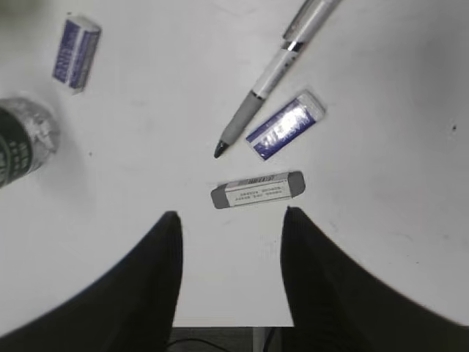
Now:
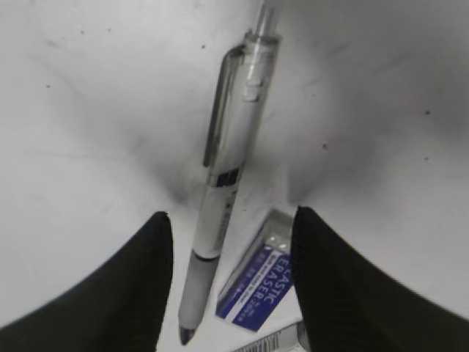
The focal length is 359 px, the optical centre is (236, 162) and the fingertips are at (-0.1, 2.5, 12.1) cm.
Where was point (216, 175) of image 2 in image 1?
[288, 42]
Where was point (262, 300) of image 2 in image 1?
[278, 137]
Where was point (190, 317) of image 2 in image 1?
[230, 135]
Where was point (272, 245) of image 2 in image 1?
[300, 101]
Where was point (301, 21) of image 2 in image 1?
out of view
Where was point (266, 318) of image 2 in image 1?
[275, 152]
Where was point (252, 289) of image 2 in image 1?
[276, 126]
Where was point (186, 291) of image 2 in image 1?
[236, 115]
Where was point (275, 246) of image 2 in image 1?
[301, 102]
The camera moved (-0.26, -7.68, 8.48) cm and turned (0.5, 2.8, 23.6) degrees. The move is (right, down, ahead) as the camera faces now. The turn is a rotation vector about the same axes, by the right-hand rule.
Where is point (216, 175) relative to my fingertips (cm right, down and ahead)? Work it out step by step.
Match in image 1: (288, 42)
Lens distortion: small
With the camera's turn undone = (288, 42) rotated by (-0.5, -2.8, -23.6) degrees = (219, 39)
Shift in y = 39 - 175 = -136 px
Pixels from centre = 39 - 162 = -123 px
Depth = (focal length · move down - pixels from centre · move ahead) / shift = (359 · (-7.68) - (-123) · 8.48) / (-136) = (-2757.12 - (-1043.04)) / (-136) = -1714.08 / (-136) = 12.6 cm
Right of the camera = (x - centre x) · depth / focal length = (216 - 236) · 12.6 / 359 = -0.7 cm
Down from the camera = (y - centre y) · depth / focal length = (175 - 162) · 12.6 / 359 = 0.5 cm
Offset = (right, down, depth) - fingertips = (-0.7, 0.5, 12.6) - (-0.1, 2.5, 12.1) = (-0.6, -2.0, 0.5) cm
Would the fingertips close on that exact spot? maybe
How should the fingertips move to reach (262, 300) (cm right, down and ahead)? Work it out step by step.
Match in image 1: (278, 137)
Lens distortion: small
With the camera's turn undone = (278, 137) rotated by (-0.5, -2.8, -23.6) degrees = (248, 129)
Shift in y = 129 - 300 = -171 px
Pixels from centre = 129 - 162 = -33 px
Depth = (focal length · move down - pixels from centre · move ahead) / shift = (359 · (-7.68) - (-33) · 8.48) / (-171) = (-2757.12 - (-279.84)) / (-171) = -2477.28 / (-171) = 14.5 cm
Right of the camera = (x - centre x) · depth / focal length = (262 - 236) · 14.5 / 359 = 1.1 cm
Down from the camera = (y - centre y) · depth / focal length = (300 - 162) · 14.5 / 359 = 5.6 cm
Offset = (right, down, depth) - fingertips = (1.1, 5.6, 14.5) - (-0.1, 2.5, 12.1) = (1.2, 3.1, 2.4) cm
Would the fingertips close on that exact spot? no
